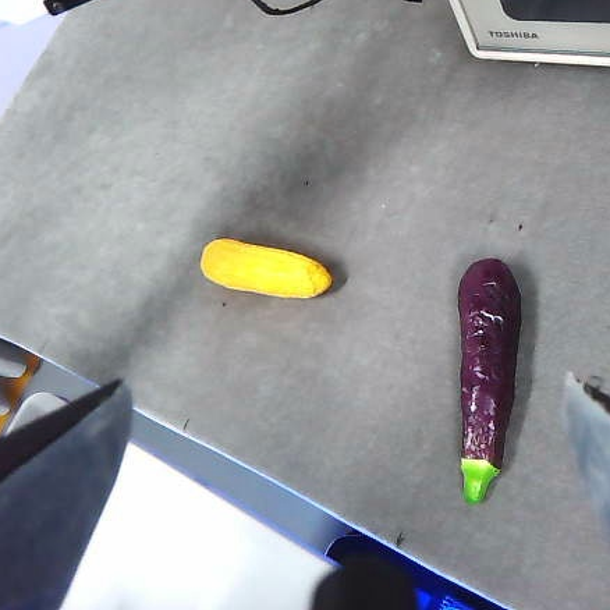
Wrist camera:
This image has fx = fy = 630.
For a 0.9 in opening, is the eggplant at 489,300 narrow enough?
no
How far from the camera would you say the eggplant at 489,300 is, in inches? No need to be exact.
17 in
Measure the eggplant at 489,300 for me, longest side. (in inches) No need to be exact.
6 in
